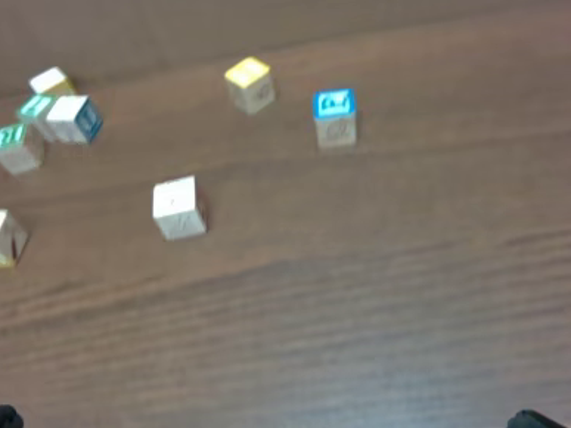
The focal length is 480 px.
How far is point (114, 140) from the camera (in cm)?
43.7
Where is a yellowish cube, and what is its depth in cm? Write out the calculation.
Location: (248, 80)
Edge pixels: (237, 63), (265, 105)
Size in pixels = sqrt((265 - 237)^2 + (105 - 63)^2) = 50 px
Actual size: about 4.2 cm
Depth = focal length * actual size / size in pixels = 480 * 4.2 / 50 = 40.3 cm
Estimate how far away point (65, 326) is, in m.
0.327
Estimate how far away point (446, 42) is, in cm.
42.8
